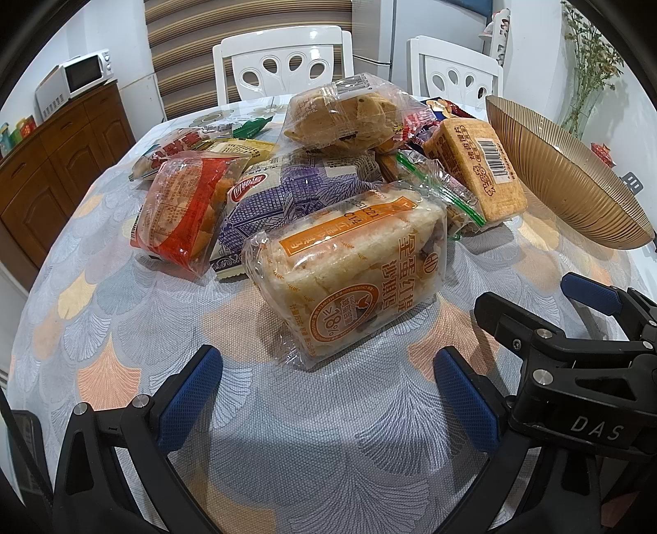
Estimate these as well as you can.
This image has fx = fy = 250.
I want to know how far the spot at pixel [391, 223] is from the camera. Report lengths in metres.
That's 0.090 m.
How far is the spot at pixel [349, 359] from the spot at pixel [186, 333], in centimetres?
Around 8.2 cm.
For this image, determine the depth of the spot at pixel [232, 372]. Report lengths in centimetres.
The spot at pixel [232, 372] sits about 10.2 cm away.
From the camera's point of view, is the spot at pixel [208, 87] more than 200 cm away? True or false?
False
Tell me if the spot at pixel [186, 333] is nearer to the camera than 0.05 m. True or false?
False
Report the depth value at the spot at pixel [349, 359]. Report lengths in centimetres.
The camera is 10.6 cm from the spot at pixel [349, 359].
